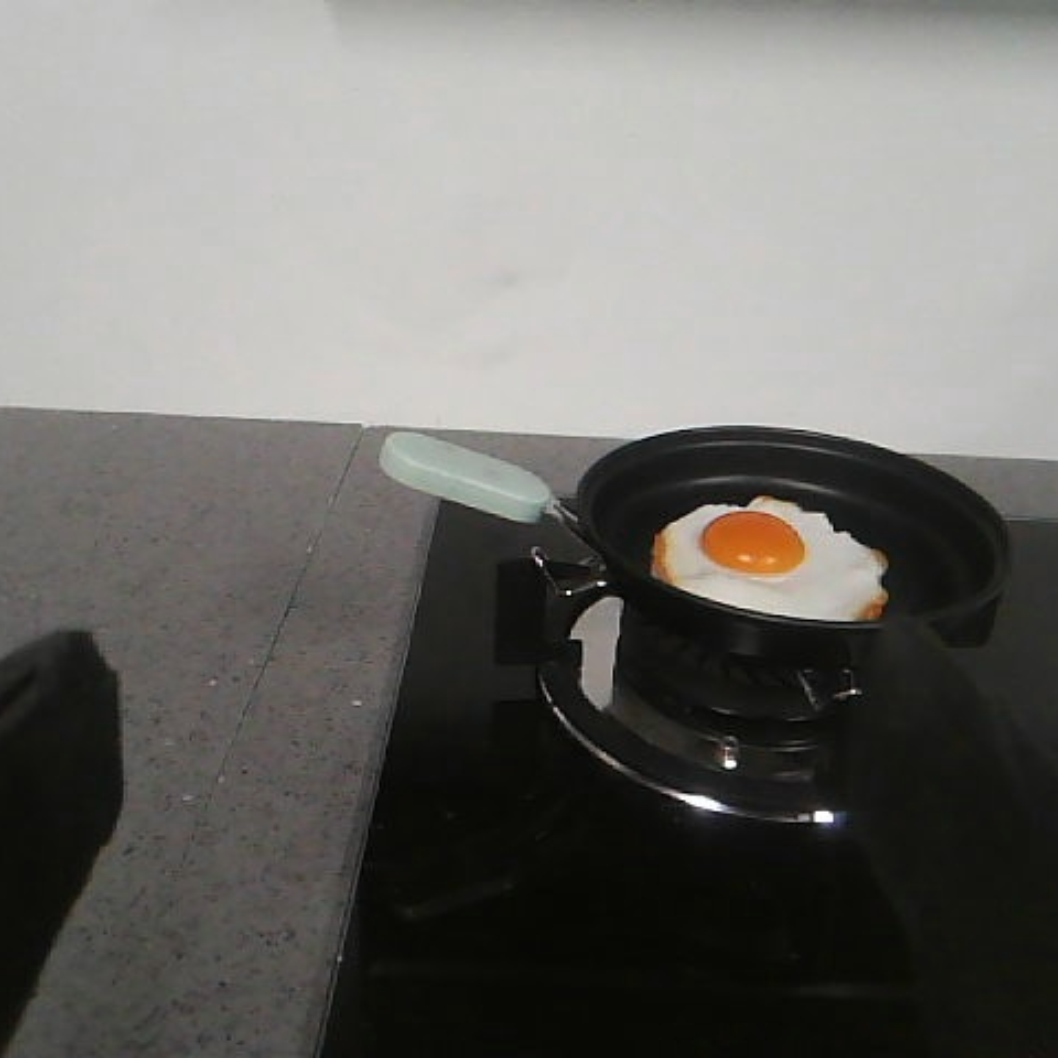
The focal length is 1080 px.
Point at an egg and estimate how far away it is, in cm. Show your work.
Position in the image: (770, 556)
Opposite edges: (658, 534), (881, 575)
Size in pixels = sqrt((881 - 658)^2 + (575 - 534)^2) = 227 px
Physical size ≈ 8.7 cm
Distance from the camera = focal length * physical size / size in pixels = 1080 * 8.7 / 227 = 41.4 cm
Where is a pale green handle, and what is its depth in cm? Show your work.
Position in the image: (461, 474)
Opposite edges: (381, 448), (550, 505)
Size in pixels = sqrt((550 - 381)^2 + (505 - 448)^2) = 178 px
Physical size ≈ 6.6 cm
Distance from the camera = focal length * physical size / size in pixels = 1080 * 6.6 / 178 = 40.0 cm
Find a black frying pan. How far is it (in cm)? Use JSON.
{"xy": [942, 534], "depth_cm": 44.3}
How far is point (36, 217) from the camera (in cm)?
65.5
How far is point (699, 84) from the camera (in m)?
0.613
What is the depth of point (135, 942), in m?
0.338
